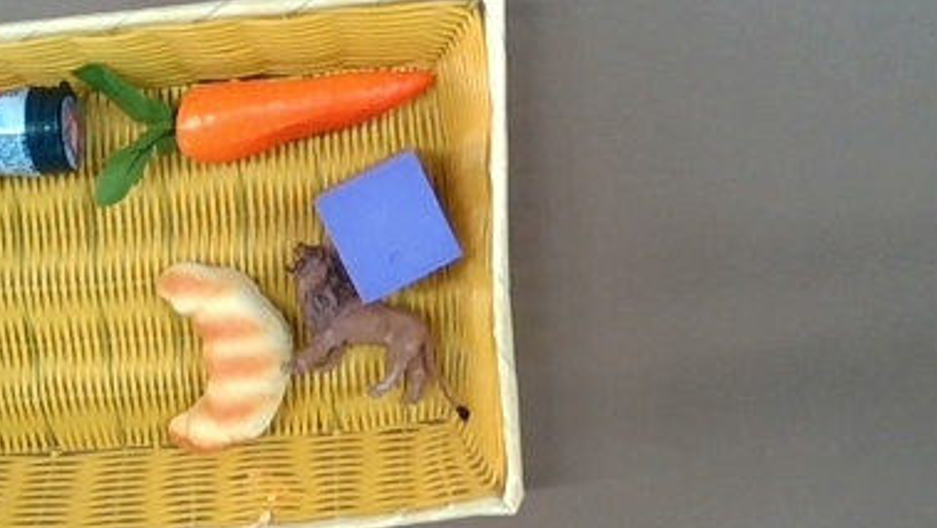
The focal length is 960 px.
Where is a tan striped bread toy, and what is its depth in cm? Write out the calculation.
Location: (246, 345)
Opposite edges: (220, 267), (235, 443)
Size in the image = √((235 − 220)² + (443 − 267)²) = 177 px
Actual size ≈ 10.3 cm
Distance = focal length × actual size / size in the image = 960 × 10.3 / 177 = 55.9 cm
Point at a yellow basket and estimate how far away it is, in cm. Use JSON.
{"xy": [6, 365], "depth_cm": 58.5}
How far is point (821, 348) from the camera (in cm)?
58.7
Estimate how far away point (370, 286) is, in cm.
51.3
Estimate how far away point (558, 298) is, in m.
0.579
